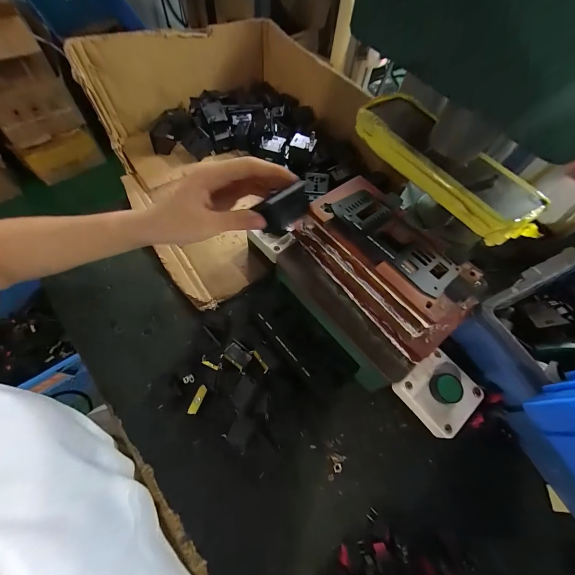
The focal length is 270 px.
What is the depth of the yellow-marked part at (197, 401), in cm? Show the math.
Edges: (204, 385), (189, 415)
Actual size ≈ 3.6 cm
Size in pixels = √((204 - 189)² + (415 - 385)²) = 34 px
Depth = focal length × actual size / size in pixels = 270 × 3.6 / 34 = 28.6 cm
